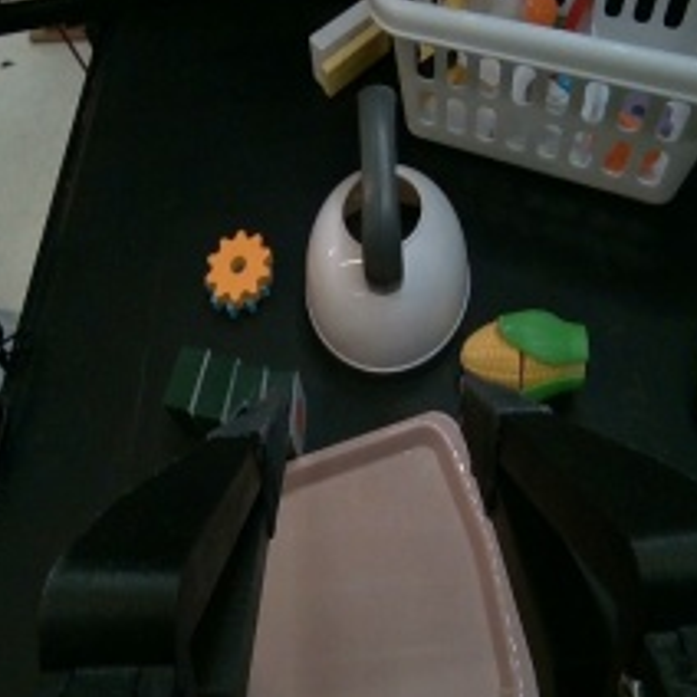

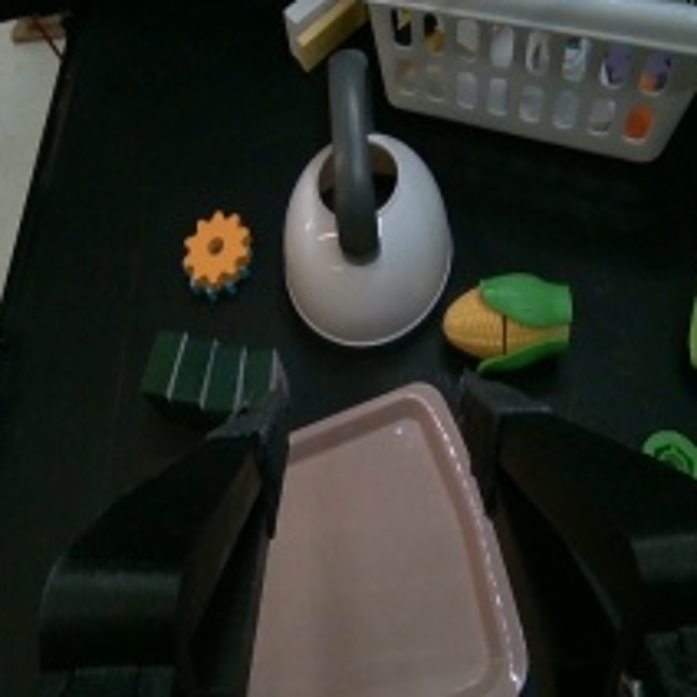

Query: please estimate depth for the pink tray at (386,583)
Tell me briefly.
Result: 306 mm, roughly.
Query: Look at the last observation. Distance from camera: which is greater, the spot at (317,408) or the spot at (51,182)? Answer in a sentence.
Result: It's the spot at (51,182).
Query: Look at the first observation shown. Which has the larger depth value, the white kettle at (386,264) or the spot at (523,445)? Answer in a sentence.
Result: The white kettle at (386,264) is the farther one.
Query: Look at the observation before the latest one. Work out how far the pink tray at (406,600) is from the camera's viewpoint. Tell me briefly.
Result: Somewhere near 313 mm.
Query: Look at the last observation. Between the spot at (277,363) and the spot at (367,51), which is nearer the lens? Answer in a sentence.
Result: That would be the spot at (277,363).
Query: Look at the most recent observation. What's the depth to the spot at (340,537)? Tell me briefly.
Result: Approximately 321 mm.
